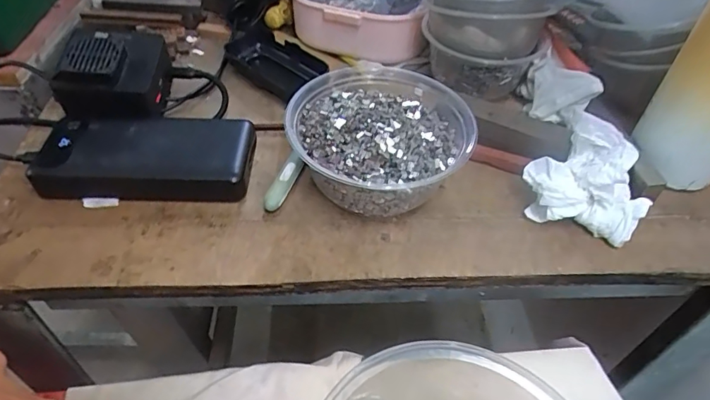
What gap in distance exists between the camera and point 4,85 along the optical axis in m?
0.542

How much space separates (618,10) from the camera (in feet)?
1.365

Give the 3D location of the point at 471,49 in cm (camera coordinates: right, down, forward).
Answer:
(10.2, -13.1, 42.4)

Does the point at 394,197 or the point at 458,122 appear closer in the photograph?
the point at 394,197

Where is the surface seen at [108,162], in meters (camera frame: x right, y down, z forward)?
(-0.181, -0.028, 0.355)

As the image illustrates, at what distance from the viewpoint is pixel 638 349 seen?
0.528 meters

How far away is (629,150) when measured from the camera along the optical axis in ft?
1.208

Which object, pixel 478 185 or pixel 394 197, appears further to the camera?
pixel 478 185

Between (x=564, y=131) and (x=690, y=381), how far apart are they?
0.273 meters

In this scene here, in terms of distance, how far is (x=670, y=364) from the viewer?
1.475 ft

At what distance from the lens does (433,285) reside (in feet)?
1.100

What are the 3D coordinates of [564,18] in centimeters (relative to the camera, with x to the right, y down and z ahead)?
(18.3, -15.9, 42.4)

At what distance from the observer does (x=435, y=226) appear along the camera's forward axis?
362 millimetres

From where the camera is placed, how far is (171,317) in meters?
0.839

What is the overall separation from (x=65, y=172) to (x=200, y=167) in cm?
9.5

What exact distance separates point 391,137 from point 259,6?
0.944 feet

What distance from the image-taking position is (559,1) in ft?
1.378

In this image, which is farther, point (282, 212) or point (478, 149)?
point (478, 149)

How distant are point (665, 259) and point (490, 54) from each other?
21.3 cm

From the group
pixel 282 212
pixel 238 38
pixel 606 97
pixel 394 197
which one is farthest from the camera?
pixel 238 38

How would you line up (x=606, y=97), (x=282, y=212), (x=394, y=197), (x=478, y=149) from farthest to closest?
(x=606, y=97) > (x=478, y=149) > (x=282, y=212) > (x=394, y=197)

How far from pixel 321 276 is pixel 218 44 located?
1.067 ft

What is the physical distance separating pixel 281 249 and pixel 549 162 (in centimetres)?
20.3
